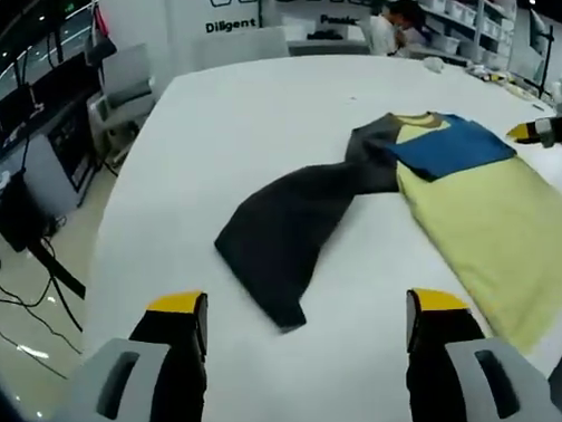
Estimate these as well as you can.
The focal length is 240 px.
**Question:** Tell me the distance from the camera to the person at (x=398, y=27).
**Answer:** Approx. 114.8 cm.

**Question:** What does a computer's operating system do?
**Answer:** It manages the computer's hardware and lets other programs run on it.

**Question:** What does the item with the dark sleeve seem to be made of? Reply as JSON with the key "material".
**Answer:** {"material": "fabric"}

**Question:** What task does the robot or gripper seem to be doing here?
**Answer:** Folding a garment

**Question:** distance camera point (x=123, y=178)
**Answer:** Approx. 32.1 cm.

**Question:** Let me know the depth of the spot at (x=454, y=147).
**Answer:** Approx. 30.4 cm.

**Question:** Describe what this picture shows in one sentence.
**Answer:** A multicoloured long-sleeved top lies partly folded on a big white table, with black, grey and yellow grippers around it and shelves and a person in the background.

